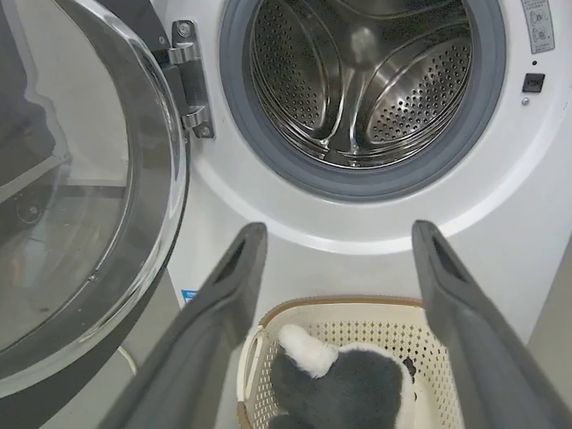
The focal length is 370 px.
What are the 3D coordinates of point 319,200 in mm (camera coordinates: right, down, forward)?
(48, -18, 527)

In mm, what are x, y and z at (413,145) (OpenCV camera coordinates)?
(175, -95, 486)

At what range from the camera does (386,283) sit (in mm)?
556

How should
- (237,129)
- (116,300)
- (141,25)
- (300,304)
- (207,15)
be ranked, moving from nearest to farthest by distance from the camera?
(116,300) < (141,25) < (207,15) < (237,129) < (300,304)

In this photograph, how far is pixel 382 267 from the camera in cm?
54.0

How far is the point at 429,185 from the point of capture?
0.480 meters

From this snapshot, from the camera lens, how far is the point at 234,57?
0.453m

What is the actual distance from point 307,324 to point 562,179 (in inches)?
16.63

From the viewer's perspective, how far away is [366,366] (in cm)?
49.6

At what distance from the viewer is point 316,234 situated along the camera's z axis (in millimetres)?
553

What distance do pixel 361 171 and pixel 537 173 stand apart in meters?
0.232

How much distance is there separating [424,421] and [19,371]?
489 millimetres

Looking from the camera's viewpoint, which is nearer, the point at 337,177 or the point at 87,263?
the point at 87,263

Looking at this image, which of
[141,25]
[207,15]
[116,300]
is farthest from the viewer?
[207,15]

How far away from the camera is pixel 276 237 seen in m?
0.550

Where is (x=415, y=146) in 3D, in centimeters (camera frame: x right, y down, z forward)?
(17.6, -9.3, 48.4)

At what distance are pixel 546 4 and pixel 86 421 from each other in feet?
2.819

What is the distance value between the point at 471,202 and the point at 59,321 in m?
0.473

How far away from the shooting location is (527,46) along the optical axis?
1.199ft

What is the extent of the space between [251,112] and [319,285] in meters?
0.281

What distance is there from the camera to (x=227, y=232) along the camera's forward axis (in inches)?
22.11

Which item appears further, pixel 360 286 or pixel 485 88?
pixel 360 286
